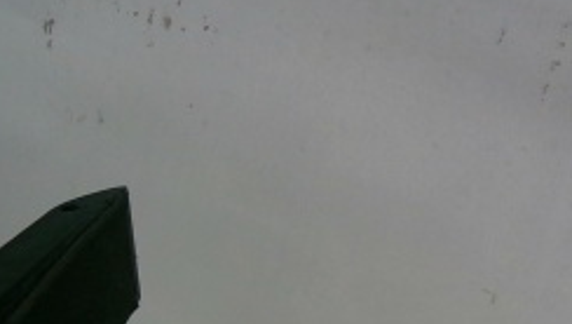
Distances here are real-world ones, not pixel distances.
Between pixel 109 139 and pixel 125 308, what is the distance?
22.5cm

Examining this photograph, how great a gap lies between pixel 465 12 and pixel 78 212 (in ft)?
0.683

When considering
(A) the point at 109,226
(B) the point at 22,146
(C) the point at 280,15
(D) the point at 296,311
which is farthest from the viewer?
(B) the point at 22,146

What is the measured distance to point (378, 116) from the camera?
25.5cm

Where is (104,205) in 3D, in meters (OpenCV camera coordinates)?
(-0.030, 0.007, 0.086)

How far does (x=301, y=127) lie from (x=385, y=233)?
71mm

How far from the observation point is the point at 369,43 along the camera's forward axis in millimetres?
252

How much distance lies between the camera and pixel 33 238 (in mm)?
76

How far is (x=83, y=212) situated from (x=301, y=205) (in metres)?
0.194

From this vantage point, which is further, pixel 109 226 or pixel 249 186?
pixel 249 186

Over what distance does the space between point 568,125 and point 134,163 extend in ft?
0.753

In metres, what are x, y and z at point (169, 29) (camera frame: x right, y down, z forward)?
(-0.062, -0.071, 0.281)

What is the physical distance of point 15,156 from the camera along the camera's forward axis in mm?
322

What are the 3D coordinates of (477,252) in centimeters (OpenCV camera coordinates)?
(9.7, 4.6, 25.1)

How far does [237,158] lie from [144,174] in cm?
5.9

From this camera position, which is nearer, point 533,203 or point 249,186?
point 533,203

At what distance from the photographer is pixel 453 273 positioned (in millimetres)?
256

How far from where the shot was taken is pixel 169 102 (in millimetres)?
287

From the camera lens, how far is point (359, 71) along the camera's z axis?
255 millimetres

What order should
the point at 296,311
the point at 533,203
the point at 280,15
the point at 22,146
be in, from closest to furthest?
the point at 533,203 → the point at 280,15 → the point at 296,311 → the point at 22,146

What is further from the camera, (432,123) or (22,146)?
(22,146)

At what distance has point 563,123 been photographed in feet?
0.758

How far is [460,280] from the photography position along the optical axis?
25.5 cm
